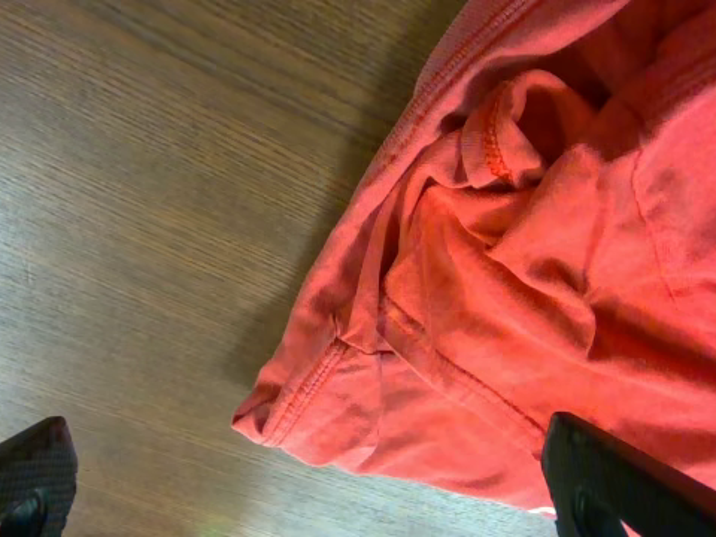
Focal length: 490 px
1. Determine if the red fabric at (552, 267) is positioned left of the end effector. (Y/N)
N.
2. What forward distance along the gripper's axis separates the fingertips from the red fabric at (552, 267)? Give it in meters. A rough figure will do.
0.10 m along the approach axis.
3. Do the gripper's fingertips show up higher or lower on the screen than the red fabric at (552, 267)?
In the image, the gripper's fingertips appear lower than the red fabric at (552, 267).
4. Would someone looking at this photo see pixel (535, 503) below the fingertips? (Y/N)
Y.
